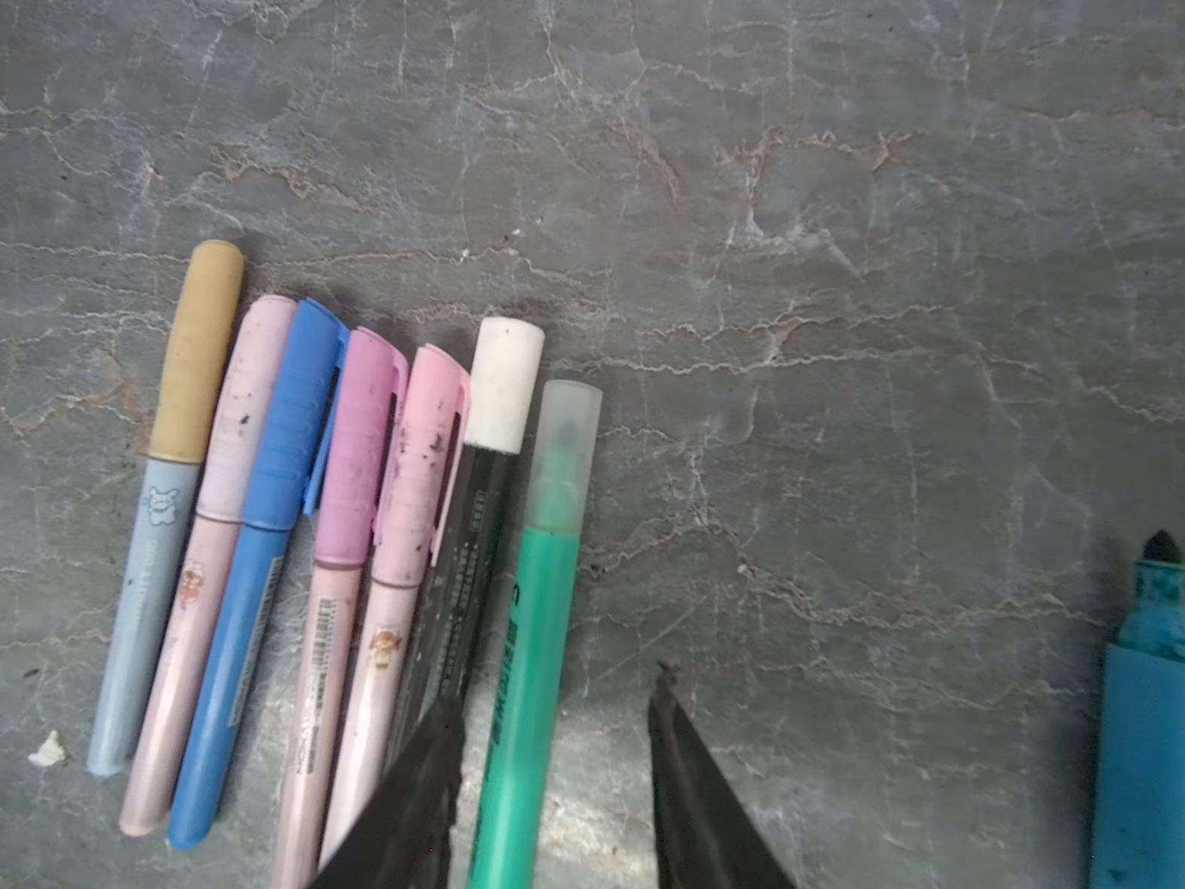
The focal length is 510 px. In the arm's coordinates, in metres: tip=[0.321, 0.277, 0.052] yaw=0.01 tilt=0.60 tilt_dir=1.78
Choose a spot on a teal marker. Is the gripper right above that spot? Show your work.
Teal marker: pixel (539, 628)
Where the gripper would land: (560, 675)
Offset right in the image ~ -0.005 m
Offset up in the image ~ 0.010 m
Image right, in the arm's axes = (cos(yaw), sin(yaw)) = (cos(0.01), sin(0.01)) = (1.000, 0.010)
Image up, in the arm's axes = (-sin(yaw), cos(yaw)) = (-0.010, 1.000)
Move = offset right * image right + offset up * image up = -0.005 * (1.000, 0.010) + 0.010 * (-0.010, 1.000) = (-0.005, 0.010) m
Target = tip + move = (0.321, 0.277) + (-0.005, 0.010) = (0.316, 0.287) m
Distance to move = sqrt((-0.005)**2 + 0.010**2) = 0.011 m
Lined up (within 0.02 m)? 0.011 < 0.02, so yes
